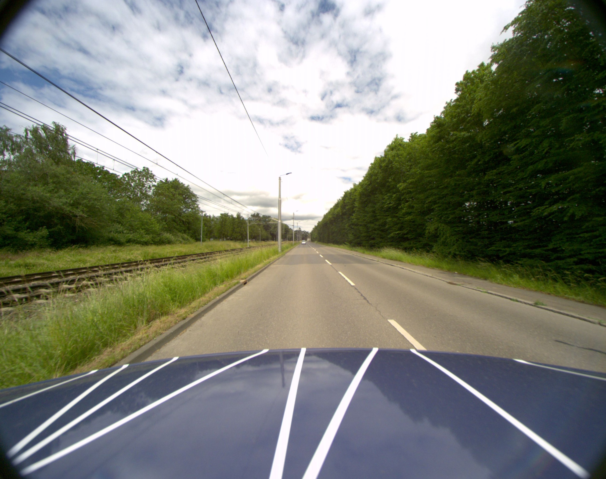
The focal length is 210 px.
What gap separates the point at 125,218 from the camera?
29592 millimetres

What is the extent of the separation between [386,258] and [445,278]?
8487 millimetres

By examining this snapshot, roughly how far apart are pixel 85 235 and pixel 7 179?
8370 mm

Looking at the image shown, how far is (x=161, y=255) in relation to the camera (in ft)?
76.0

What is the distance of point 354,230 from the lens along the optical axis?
3928cm

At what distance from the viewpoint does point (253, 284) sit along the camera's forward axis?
8.30 metres

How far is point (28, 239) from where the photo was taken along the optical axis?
1697cm

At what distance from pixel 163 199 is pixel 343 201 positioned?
115 feet

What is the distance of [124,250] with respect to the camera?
78.8 ft

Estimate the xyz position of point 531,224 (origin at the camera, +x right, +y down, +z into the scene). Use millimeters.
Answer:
(9398, -697, 8792)

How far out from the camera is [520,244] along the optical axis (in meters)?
10.3

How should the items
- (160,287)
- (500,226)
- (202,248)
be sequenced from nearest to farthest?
(160,287)
(500,226)
(202,248)

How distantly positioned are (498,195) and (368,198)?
1897cm

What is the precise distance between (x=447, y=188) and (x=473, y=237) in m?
4.14

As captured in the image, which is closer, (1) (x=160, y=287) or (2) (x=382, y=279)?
(1) (x=160, y=287)

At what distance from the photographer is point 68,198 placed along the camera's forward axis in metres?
19.3

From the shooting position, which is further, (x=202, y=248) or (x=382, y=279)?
(x=202, y=248)

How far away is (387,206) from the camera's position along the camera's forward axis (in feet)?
71.2

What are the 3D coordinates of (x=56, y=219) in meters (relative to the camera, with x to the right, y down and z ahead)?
(-25.70, -2.32, 22.07)

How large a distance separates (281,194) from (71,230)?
22.7m

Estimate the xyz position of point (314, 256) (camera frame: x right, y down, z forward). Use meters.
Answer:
(1.03, 1.44, 21.48)

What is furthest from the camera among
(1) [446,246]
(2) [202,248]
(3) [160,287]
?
(2) [202,248]

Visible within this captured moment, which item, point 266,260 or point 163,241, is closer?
point 266,260
